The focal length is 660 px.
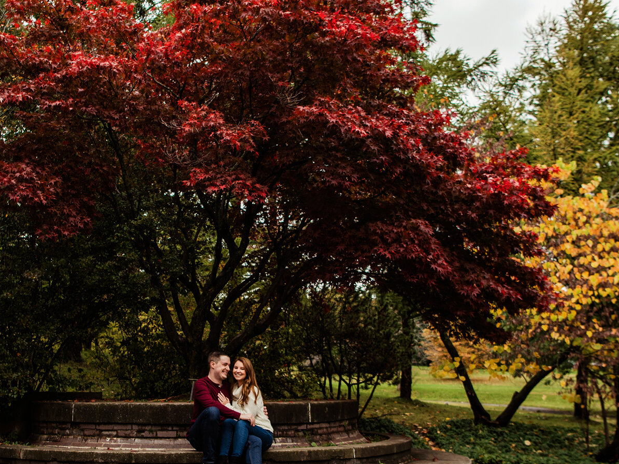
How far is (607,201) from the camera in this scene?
42.2 feet

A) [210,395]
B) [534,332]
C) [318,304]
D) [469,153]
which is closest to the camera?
[210,395]

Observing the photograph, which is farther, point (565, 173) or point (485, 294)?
point (565, 173)

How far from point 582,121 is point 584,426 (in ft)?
32.5

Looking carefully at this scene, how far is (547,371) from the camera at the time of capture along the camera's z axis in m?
13.1

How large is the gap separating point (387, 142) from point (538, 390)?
98.4ft

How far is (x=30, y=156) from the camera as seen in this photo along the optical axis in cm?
763

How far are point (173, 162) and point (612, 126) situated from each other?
19.4 metres

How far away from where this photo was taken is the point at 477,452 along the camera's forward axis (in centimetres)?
1230

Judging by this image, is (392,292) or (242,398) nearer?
(242,398)

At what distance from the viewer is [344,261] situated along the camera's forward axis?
7.50 meters

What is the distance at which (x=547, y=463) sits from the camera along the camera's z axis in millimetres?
12089

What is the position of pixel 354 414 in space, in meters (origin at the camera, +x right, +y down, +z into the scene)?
(0.56, 2.36, 8.50)

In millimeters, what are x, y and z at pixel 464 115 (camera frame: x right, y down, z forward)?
(4613, -3476, 20653)

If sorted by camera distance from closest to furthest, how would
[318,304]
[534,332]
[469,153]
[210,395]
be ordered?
[210,395]
[469,153]
[318,304]
[534,332]

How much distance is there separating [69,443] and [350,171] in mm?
4261

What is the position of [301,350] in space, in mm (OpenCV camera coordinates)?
(-148, 1962, 10795)

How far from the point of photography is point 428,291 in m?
8.10

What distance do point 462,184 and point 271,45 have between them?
8.50 feet

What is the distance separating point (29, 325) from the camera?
729cm

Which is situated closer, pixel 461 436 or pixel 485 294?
pixel 485 294

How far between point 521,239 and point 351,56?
9.81 ft

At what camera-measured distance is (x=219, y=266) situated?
1037 centimetres
